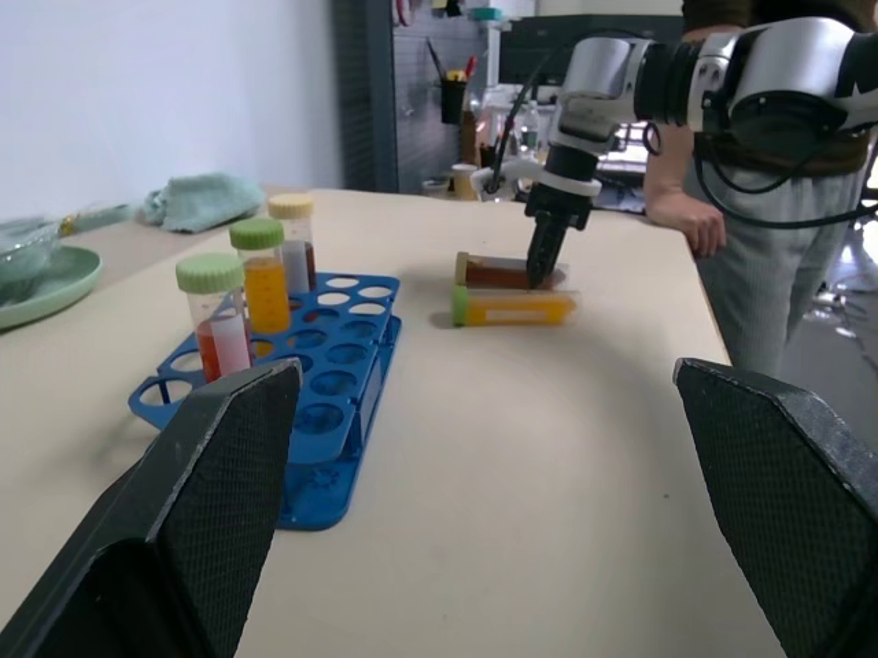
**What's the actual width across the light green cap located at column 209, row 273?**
3.3 centimeters

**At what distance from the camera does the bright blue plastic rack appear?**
36.2 centimeters

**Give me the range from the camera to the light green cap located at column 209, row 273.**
27.7 centimeters

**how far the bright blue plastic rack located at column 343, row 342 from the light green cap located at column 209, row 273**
10.7 centimeters

